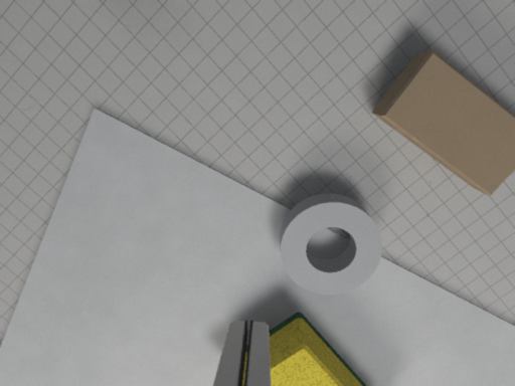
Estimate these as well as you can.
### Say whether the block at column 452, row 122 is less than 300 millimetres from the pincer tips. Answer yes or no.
Yes

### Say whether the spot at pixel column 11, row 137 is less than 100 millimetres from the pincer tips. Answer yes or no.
No

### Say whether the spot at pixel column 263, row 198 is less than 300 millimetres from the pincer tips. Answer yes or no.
Yes

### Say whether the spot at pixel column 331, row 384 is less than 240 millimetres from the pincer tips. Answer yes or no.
Yes

